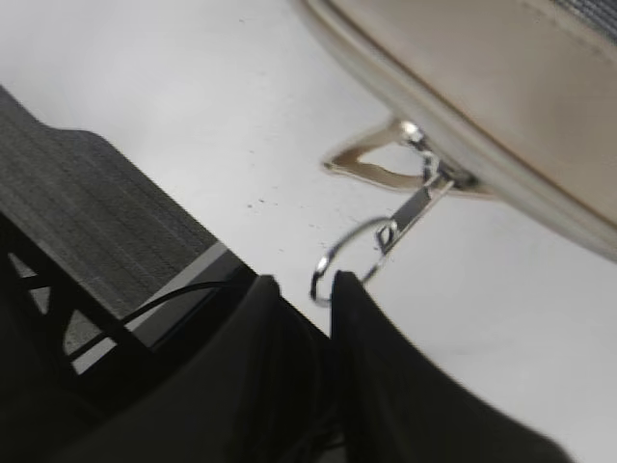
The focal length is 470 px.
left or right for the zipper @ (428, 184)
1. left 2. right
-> 2
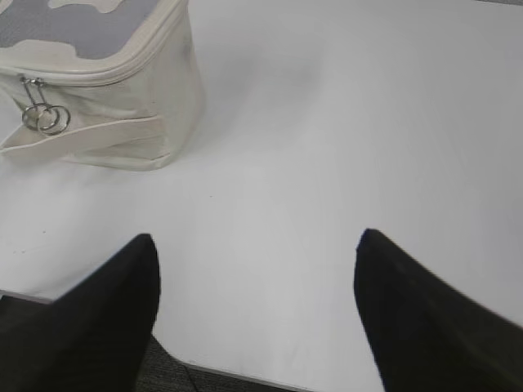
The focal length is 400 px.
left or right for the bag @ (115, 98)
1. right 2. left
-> 2
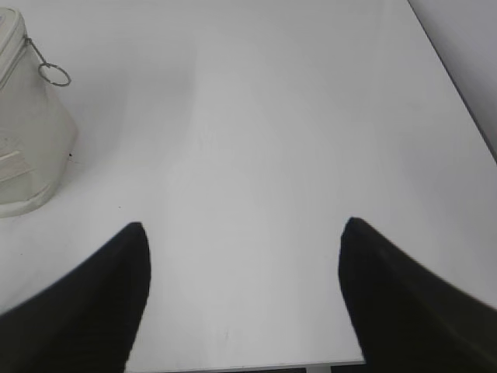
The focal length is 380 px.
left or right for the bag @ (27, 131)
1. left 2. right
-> 1
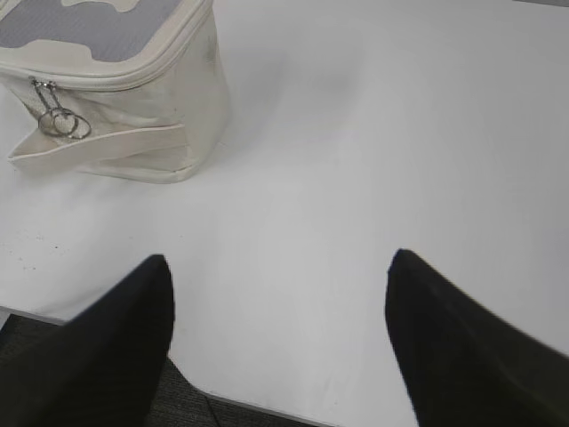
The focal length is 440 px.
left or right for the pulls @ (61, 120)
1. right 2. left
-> 2
